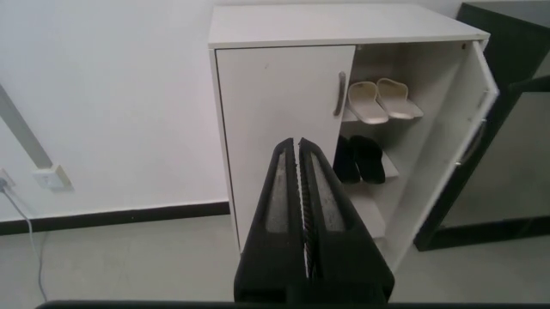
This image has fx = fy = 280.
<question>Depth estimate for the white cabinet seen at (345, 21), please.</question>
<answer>511 mm</answer>
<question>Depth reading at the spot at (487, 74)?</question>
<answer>466 mm</answer>
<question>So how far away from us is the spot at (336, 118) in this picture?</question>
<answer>532 mm</answer>
